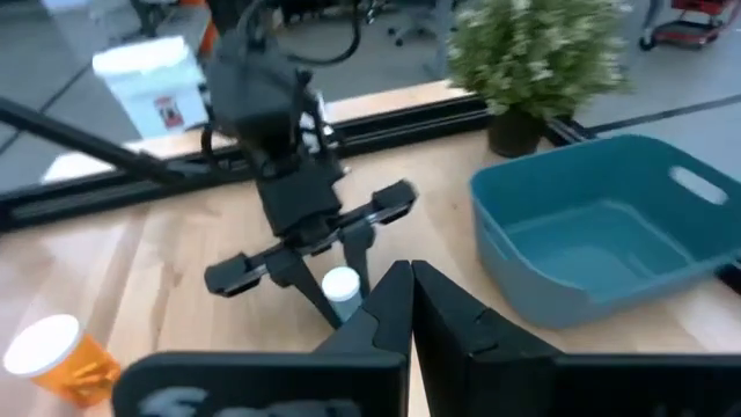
(1) L/R offset to the white cap at (48, 341) from the tips? Answer in a sentence.
Solution: The left-right offset of the white cap at (48, 341) with respect to the end effector is 9 inches left.
(2) Forward distance along the gripper's pointing direction, fingertips to the small bottle? Answer in a sentence.
Solution: Along the gripper's pointing direction, the small bottle lies ahead of the fingertips by 5 inches.
(3) how much further does the gripper need to advance to be level with the white cap at (48, 341)
Answer in a sentence.
Solution: The approach depth from the fingertips to the white cap at (48, 341) is about 5 inches.
(4) Which vertical way does the arm shift, in its camera's picture, to aim straight at the small bottle? Answer in a sentence.
Solution: To aim directly at the small bottle, the end effector must shift, in its own camera frame, down.
